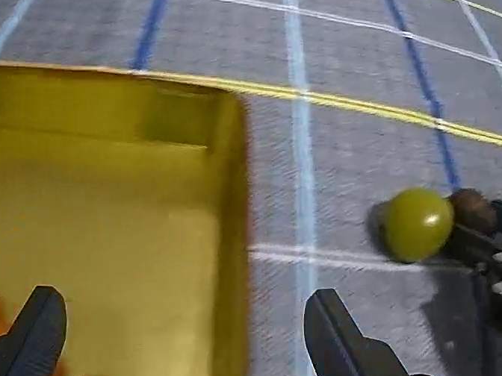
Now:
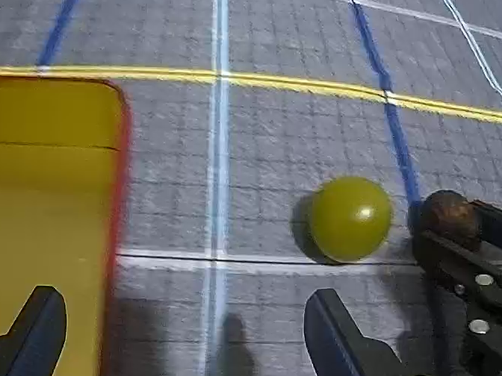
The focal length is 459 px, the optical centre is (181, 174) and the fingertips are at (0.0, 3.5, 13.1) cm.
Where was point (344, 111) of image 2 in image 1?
[404, 133]
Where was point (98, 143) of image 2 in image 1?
[196, 144]
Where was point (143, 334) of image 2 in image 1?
[252, 317]
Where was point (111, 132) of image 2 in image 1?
[212, 135]
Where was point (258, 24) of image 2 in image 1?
[327, 50]
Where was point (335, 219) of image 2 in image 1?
[406, 224]
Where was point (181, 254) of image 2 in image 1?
[277, 248]
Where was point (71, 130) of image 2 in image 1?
[178, 130]
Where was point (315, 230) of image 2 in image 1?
[389, 233]
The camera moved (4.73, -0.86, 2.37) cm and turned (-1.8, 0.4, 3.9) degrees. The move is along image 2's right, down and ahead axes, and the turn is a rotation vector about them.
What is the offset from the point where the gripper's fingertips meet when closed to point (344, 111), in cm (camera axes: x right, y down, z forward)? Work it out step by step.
Match in image 1: (404, 133)
Lens distortion: too large to triangulate
Depth ~ 24.8 cm
Right of the camera ~ 9.2 cm
Down from the camera ~ -3.6 cm
From the fingertips = (right, down, depth) - fingertips = (9.2, -3.6, 24.8) - (0.0, 3.5, 13.1) = (9.2, -7.1, 11.7) cm
Between the fingers? no
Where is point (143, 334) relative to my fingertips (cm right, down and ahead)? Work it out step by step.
Match in image 1: (252, 317)
Lens distortion: small
Without the rotation = (252, 317) rotated by (1.8, -0.4, -3.9) degrees = (257, 296)
Shift in x = 257 - 143 = 114 px
Pixels from centre = 257 - 181 = 76 px
Depth = (focal length * move right - pixels from centre * move ahead) / shift = (459 * 4.73 - 76 * 2.37) / 114 = (2171.07 - 180.12) / 114 = 1990.95 / 114 = 17.5 cm
Right of the camera ~ -1.5 cm
Down from the camera ~ 6.4 cm
From the fingertips = (right, down, depth) - fingertips = (-1.5, 6.4, 17.5) - (0.0, 3.5, 13.1) = (-1.5, 2.9, 4.4) cm
Between the fingers? no
